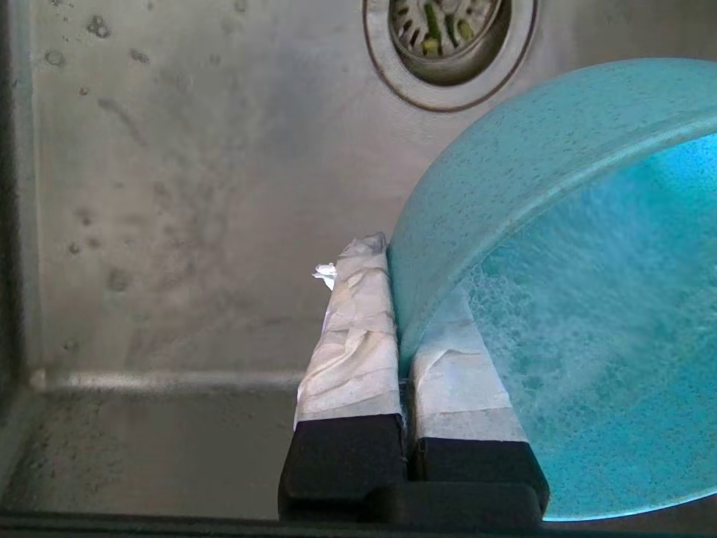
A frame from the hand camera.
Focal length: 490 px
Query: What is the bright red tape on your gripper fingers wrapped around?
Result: The tape is whitish, not red; it covers the fingertips.
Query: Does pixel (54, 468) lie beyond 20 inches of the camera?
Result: no
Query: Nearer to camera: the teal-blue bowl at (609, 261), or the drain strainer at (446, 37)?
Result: teal-blue bowl
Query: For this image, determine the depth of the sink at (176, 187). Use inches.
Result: 11.6
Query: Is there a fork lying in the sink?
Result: No, there is no fork in view.
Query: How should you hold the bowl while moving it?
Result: Grip the rim firmly and keep it level.
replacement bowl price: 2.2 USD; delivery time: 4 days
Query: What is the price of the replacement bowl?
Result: 2.2 USD
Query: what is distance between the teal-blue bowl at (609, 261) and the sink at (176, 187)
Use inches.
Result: 9.4
